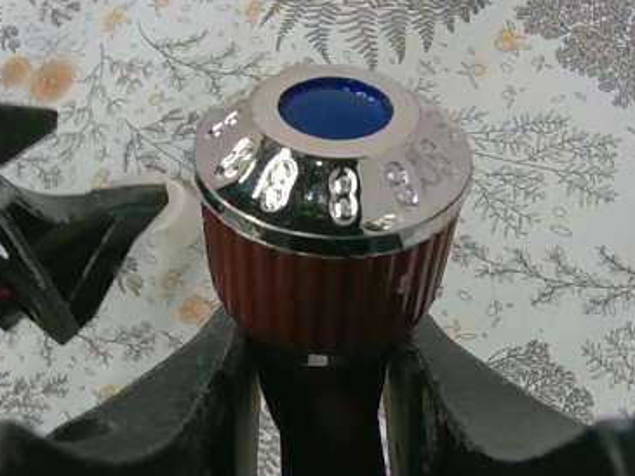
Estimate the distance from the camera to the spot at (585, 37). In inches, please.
~16.0 inches.
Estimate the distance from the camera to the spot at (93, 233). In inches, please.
~11.8 inches.
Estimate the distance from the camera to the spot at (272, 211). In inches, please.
~3.4 inches.
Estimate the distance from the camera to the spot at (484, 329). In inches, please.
~14.0 inches.
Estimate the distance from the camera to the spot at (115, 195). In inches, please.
~12.5 inches.
